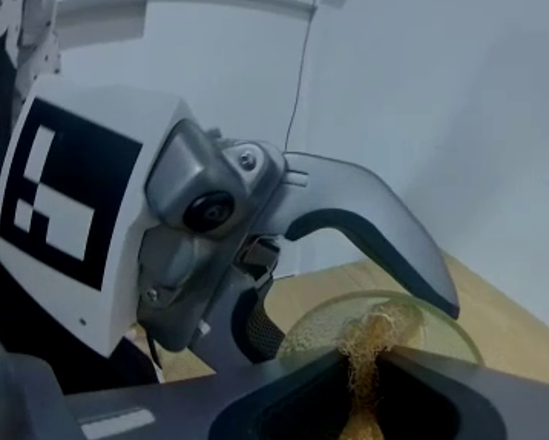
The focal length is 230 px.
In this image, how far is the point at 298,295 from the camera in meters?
0.384

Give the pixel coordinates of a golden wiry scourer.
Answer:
(367, 361)

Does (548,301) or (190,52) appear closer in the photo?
(548,301)

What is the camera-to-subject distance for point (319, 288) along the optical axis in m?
0.390

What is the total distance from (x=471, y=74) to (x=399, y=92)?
224mm

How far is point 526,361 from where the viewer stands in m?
0.180

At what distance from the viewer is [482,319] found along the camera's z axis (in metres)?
0.271

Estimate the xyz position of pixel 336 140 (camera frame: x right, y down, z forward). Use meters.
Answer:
(0.234, -0.323, 0.881)

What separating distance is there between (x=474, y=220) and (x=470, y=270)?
0.121m

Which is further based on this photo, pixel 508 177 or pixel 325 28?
pixel 325 28

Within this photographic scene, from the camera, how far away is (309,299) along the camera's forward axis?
0.372 meters

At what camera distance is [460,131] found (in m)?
0.374

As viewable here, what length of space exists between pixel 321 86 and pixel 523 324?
1111 millimetres

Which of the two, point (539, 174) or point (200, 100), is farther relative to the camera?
point (200, 100)

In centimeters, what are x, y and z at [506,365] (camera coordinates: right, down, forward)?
(32.4, 22.6, 18.9)

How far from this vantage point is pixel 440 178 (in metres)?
0.443

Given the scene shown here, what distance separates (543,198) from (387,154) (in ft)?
1.456

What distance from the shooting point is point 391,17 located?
0.509 meters
